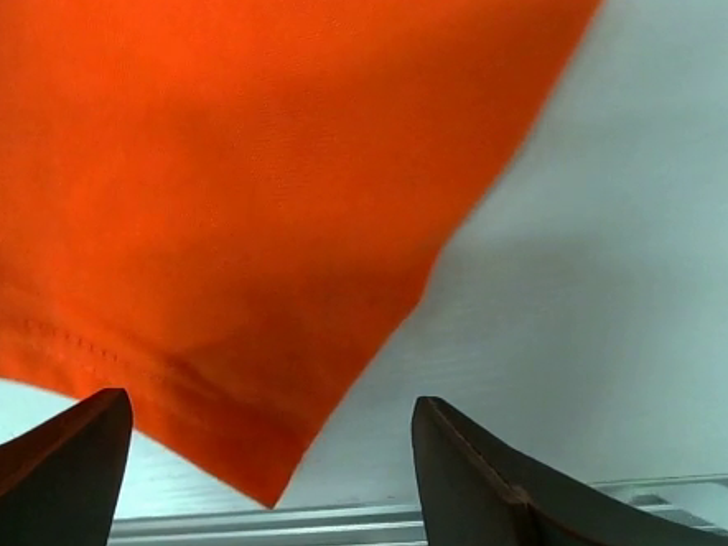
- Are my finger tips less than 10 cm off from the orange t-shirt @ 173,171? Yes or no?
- Yes
